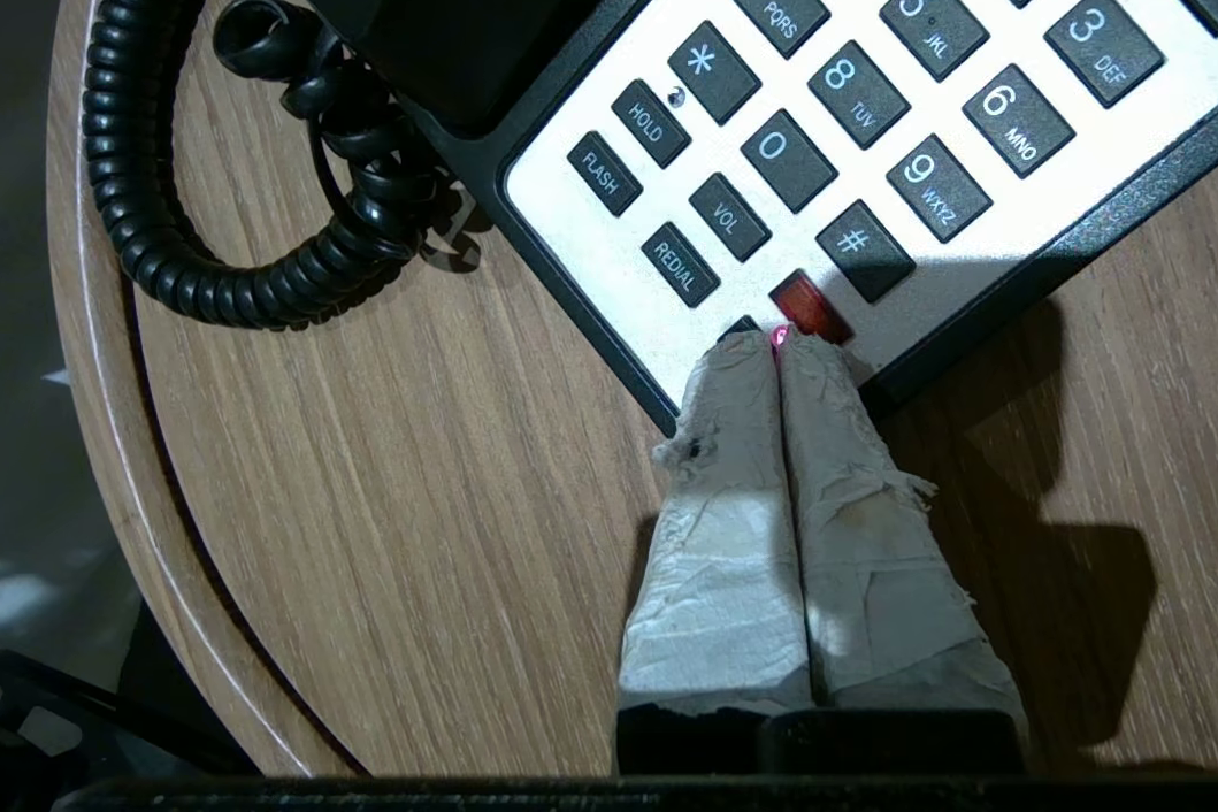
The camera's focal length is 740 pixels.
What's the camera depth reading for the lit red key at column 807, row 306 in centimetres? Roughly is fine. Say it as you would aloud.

thirteen centimetres

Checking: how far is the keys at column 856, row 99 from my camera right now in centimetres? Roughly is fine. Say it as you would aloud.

twelve centimetres

